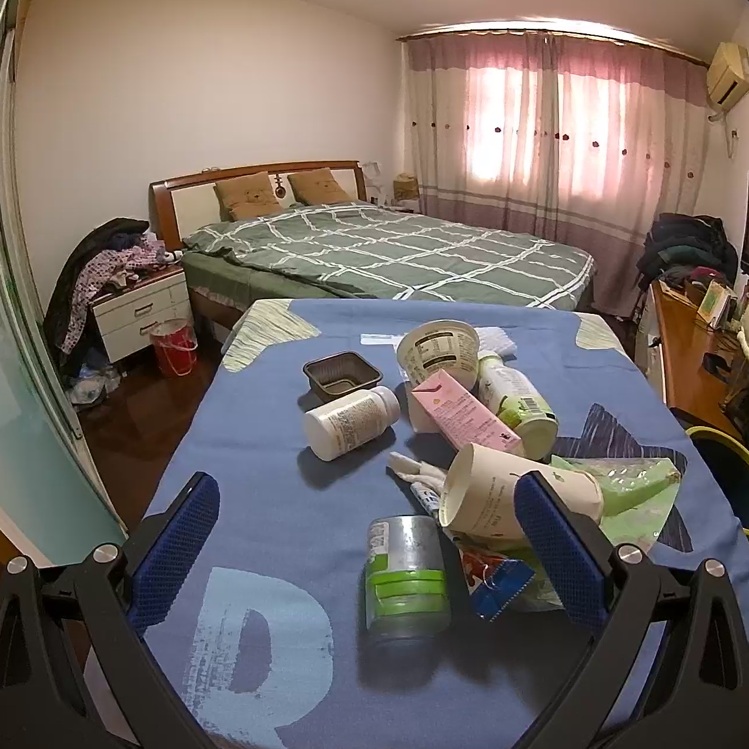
Q1. If a tape measure were stretched from the white pill bottle at pixel column 350, row 423 to the paper cup, which way would it unroll in the image, left or right?
1. left
2. right
A1. 2.

Q2. If a lamp at the camera lit two equally pale objects, which would get more light, the paper cup or the white pill bottle at pixel column 350, row 423?
1. the paper cup
2. the white pill bottle
A2. 1.

Q3. Would shoving the paper cup leftward bring it closer to the middle of the picture?
1. no
2. yes
A3. 2.

